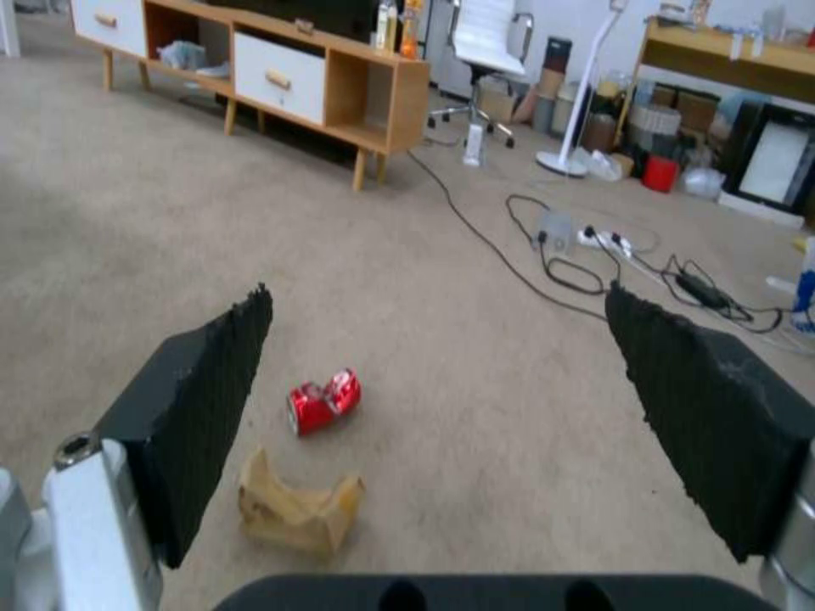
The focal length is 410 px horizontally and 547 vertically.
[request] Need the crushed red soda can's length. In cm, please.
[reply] Roughly 12.7 cm at its longest.
